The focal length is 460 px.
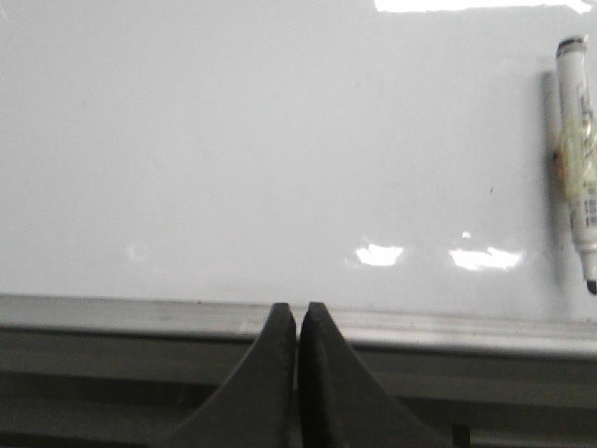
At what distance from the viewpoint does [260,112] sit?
0.293 m

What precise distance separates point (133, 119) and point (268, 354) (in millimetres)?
252

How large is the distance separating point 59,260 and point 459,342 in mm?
248

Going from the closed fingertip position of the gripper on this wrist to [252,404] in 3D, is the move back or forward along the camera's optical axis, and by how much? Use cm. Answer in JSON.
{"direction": "back", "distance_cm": 4.7}

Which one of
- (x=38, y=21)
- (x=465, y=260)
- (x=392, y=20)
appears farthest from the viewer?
(x=38, y=21)

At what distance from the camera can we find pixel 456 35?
28.8 cm

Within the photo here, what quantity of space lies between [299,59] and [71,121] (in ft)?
0.508

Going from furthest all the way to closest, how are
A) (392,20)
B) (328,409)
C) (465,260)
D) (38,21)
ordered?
(38,21), (392,20), (465,260), (328,409)

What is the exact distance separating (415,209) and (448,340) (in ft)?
0.251

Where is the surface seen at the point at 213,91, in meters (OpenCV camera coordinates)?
(-0.056, -0.073, 0.298)

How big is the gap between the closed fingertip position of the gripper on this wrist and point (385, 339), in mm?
162

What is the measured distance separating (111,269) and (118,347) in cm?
4.9

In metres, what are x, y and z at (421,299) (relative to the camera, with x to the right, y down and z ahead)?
(0.071, 0.055, 0.270)

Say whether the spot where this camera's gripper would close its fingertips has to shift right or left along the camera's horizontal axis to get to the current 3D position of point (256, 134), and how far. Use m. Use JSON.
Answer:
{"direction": "left", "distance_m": 0.026}

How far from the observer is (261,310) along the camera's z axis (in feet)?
0.910

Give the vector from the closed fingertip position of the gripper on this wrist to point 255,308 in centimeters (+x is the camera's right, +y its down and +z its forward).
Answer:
(-2.6, 2.9, 16.2)

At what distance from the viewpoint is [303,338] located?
3.70 inches

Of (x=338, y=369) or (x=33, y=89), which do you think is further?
(x=33, y=89)

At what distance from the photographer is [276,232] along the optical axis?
0.283 m

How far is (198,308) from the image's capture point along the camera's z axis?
28.1 centimetres

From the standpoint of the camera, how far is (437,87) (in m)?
0.285

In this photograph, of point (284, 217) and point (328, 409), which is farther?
point (284, 217)

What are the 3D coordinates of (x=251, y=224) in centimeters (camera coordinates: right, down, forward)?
(-3.0, 1.2, 28.5)

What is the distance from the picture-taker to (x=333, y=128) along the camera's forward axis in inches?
11.31

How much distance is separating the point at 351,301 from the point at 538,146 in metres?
0.144

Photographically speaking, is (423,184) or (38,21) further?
(38,21)

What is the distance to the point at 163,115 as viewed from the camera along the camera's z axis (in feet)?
0.981
